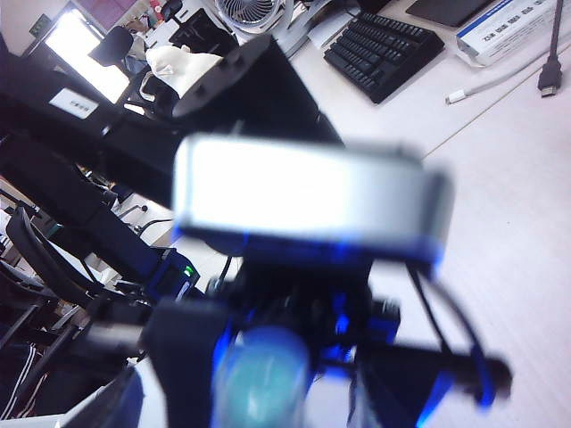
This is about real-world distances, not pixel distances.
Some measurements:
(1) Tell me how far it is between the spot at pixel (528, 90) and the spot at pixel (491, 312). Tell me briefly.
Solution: Close to 10.9 inches.
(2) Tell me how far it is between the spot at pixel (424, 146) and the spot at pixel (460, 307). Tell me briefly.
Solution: Close to 9.5 inches.
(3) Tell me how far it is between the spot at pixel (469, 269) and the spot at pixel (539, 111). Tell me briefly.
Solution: Close to 7.8 inches.
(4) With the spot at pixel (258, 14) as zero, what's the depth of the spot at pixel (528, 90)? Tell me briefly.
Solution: About -27.9 inches.
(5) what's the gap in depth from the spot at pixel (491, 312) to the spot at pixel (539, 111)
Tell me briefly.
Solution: 4.1 inches farther.
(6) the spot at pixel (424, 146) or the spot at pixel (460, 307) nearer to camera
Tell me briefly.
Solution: The spot at pixel (460, 307), by the look of it.
